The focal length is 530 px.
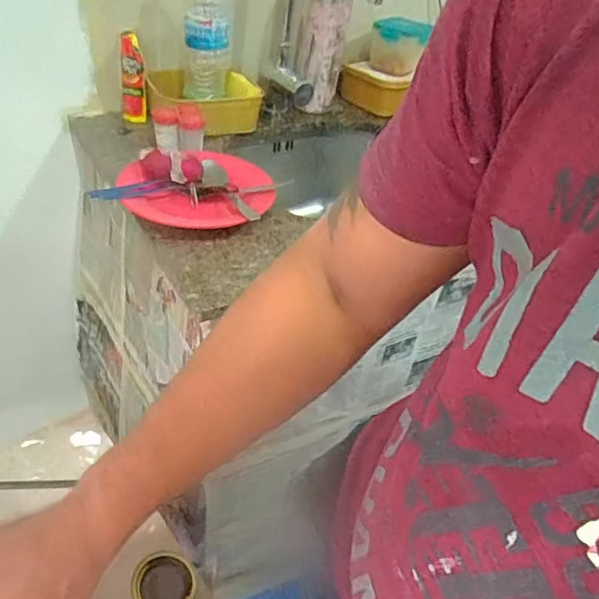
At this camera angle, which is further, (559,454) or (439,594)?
(439,594)

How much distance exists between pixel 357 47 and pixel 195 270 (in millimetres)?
773

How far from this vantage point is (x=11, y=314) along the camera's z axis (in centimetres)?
114.0

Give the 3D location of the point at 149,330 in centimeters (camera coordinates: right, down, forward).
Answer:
(-24.3, 4.9, 82.3)

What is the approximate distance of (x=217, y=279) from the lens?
0.64 m

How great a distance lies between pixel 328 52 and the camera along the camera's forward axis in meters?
1.04

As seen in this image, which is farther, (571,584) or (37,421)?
(37,421)

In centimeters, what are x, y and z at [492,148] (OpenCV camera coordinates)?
(7.9, -6.3, 24.0)

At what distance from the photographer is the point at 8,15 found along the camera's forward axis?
83.2 centimetres

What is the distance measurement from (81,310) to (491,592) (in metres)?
1.10

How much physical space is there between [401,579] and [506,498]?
89 mm

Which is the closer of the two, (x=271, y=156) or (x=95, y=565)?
(x=95, y=565)

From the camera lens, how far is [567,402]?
225 mm

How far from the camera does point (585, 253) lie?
20.1 cm

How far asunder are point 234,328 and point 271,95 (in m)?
0.82

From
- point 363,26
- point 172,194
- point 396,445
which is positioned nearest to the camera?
point 396,445

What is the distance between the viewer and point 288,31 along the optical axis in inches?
40.05

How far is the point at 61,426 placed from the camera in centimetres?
77.2

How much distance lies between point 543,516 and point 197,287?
0.45m

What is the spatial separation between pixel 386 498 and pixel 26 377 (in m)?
1.16

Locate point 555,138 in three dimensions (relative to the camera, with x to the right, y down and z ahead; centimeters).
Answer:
(9.0, -5.7, 20.9)

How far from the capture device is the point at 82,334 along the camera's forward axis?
119.9 cm

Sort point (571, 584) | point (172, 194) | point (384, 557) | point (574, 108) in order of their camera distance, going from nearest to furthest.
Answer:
point (574, 108) < point (571, 584) < point (384, 557) < point (172, 194)
